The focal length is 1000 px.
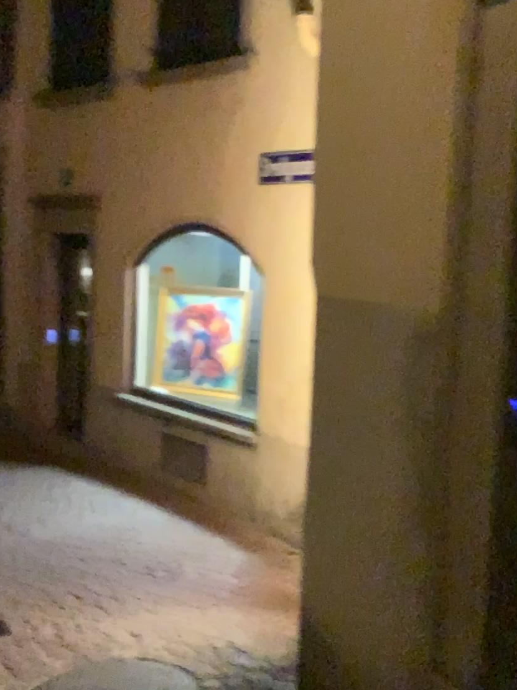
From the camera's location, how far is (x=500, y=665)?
3174 millimetres

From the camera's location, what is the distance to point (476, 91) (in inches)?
125

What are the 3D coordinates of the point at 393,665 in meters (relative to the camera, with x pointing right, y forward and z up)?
(0.48, 3.59, -1.15)

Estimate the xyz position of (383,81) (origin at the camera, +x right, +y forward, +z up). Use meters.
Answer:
(0.47, 3.73, 0.98)

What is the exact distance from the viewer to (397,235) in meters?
3.68

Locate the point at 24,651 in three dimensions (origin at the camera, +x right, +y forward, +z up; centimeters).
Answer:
(-109, 470, -143)

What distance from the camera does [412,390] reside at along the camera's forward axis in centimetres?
344

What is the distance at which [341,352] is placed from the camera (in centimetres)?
385

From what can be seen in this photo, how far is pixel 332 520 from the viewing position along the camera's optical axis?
3980 millimetres

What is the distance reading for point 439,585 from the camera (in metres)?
3.30

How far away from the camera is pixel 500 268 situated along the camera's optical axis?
3.02 meters

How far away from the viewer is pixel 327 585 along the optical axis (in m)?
4.04
